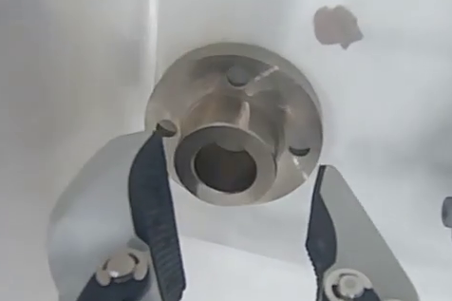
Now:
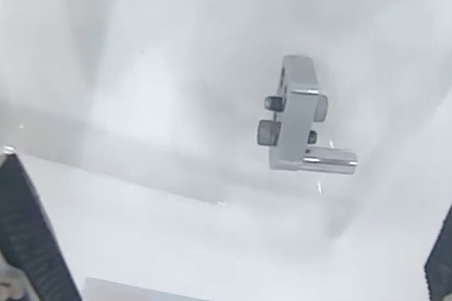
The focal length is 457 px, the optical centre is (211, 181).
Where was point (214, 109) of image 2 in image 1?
[386, 180]
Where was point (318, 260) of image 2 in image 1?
out of view
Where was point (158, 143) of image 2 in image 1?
hidden
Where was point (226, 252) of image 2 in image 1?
out of view
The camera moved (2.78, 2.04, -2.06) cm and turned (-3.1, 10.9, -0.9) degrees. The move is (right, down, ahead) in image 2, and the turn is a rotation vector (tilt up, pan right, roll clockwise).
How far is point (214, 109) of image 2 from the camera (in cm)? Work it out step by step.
Match in image 1: (386, 180)
Lens distortion: small
With the camera's turn undone = (386, 180) rotated by (3.1, -10.9, 0.9) degrees = (292, 158)
Shift in x = 292 - 214 = 78 px
Pixels from centre = 292 - 211 = 81 px
Depth = (focal length * move right - pixels from centre * move ahead) / shift = (457 * 2.78 - 81 * (-2.06)) / 78 = (1270.46 - (-166.86)) / 78 = 1437.32 / 78 = 18.4 cm
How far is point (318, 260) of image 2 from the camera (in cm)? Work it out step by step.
Match in image 1: out of view, so can't triangulate
Estimated depth: about 23.8 cm
